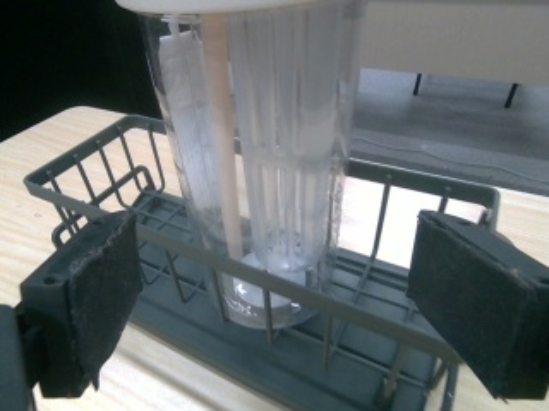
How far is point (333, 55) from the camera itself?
0.110m

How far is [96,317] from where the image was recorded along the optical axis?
0.068m

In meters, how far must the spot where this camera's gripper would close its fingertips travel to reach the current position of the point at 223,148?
0.031

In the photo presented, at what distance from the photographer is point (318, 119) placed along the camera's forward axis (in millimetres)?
120

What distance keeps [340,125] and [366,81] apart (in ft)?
7.249

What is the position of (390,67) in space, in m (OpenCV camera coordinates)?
(0.461, -0.555, 1.543)

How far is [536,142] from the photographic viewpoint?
1.608 m

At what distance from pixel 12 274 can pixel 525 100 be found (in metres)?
2.230

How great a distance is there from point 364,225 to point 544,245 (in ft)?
0.417

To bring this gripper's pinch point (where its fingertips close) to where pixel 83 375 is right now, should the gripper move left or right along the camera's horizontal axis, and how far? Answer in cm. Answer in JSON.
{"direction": "left", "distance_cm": 3.2}

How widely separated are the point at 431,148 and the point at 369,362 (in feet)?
5.148

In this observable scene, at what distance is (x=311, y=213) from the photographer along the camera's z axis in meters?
0.143

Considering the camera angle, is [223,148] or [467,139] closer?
[223,148]

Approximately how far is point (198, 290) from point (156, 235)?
77mm

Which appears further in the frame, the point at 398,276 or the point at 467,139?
the point at 467,139

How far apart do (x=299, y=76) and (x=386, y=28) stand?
1558 millimetres

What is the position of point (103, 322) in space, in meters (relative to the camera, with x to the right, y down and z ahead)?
(-0.034, 0.023, 0.071)

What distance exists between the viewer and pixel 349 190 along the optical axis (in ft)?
1.156

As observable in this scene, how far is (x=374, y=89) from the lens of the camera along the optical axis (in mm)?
2075

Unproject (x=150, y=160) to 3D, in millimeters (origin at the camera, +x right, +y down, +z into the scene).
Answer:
(-140, -51, 407)

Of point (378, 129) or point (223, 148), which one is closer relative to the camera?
point (223, 148)

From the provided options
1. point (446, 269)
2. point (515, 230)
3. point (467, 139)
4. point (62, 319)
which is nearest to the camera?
point (62, 319)

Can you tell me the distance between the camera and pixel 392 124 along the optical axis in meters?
1.779

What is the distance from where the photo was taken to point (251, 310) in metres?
0.180

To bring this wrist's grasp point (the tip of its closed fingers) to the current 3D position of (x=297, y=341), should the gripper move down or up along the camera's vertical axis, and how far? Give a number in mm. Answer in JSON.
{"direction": "down", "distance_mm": 69}

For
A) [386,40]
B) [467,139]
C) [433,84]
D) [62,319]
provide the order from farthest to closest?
[433,84]
[467,139]
[386,40]
[62,319]

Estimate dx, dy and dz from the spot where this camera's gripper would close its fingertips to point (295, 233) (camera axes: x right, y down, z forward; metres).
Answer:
(0.010, 0.005, 0.034)
